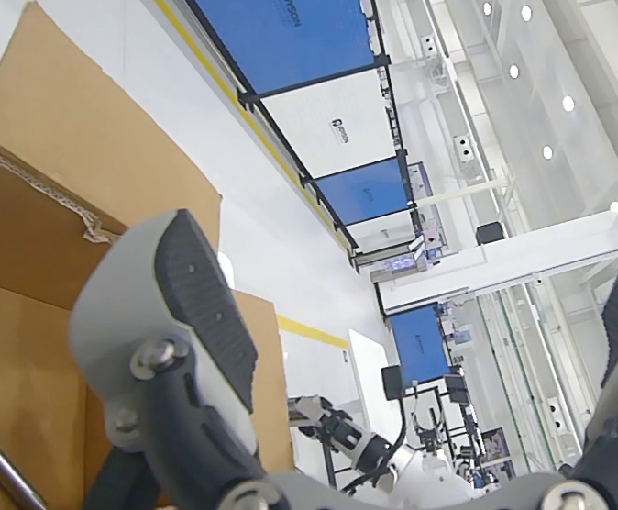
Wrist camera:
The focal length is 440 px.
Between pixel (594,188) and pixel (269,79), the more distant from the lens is pixel (594,188).
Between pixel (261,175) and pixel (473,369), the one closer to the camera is pixel (261,175).
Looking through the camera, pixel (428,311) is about 6.76m away.
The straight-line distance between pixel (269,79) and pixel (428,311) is 4.70m.
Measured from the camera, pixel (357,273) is 6.16m away.
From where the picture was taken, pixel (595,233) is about 5.27m away.
